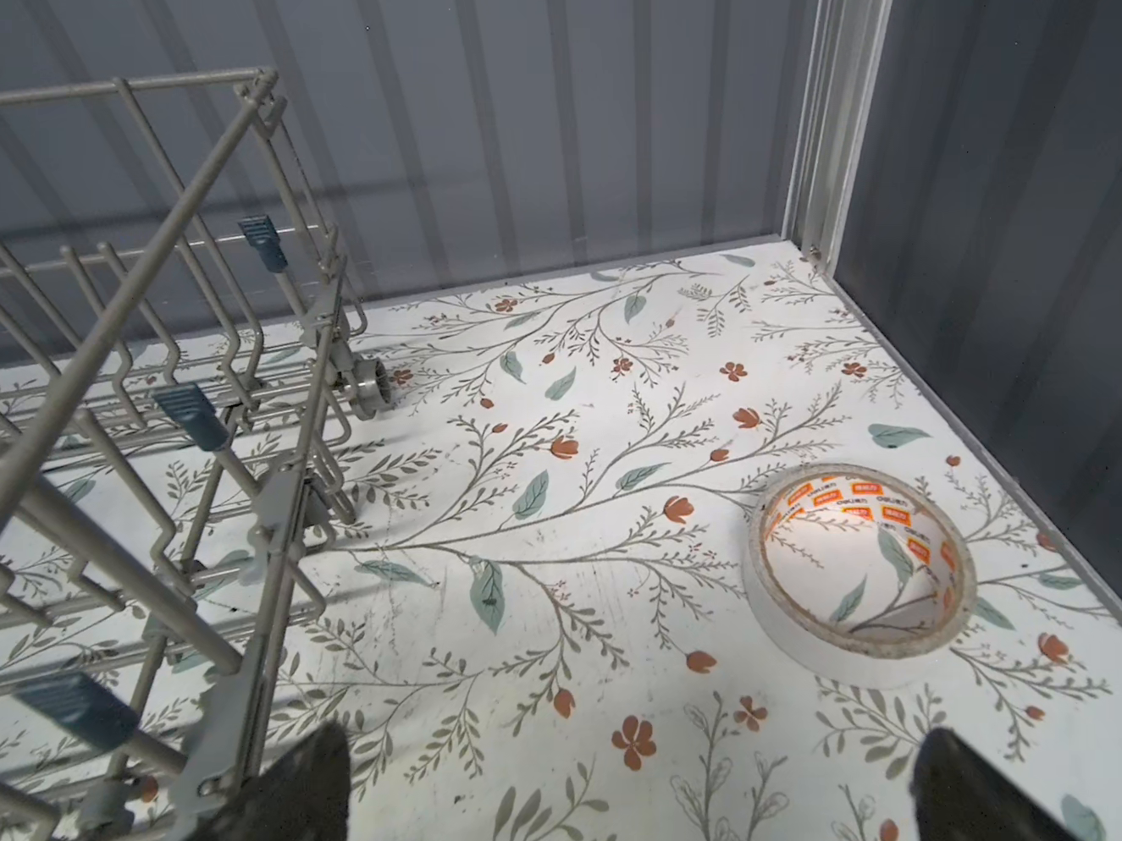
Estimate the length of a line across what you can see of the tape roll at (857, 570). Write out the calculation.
Actual span ≈ 9.2 cm
Edge pixels: (803, 664), (907, 485)
Apparent span = √((907 − 803)² + (664 − 485)²) = 207 px
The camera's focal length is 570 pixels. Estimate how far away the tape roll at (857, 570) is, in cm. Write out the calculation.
Depth = focal length × actual span ÷ apparent span = 570 × 9.2 ÷ 207 = 25.3 cm
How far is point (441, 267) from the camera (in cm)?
45.9
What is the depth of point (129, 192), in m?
0.375
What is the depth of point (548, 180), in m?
0.435
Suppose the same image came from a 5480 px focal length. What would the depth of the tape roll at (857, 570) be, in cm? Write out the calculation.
Depth = focal length × actual span ÷ apparent span = 5480 × 9.2 ÷ 207 = 243.6 cm
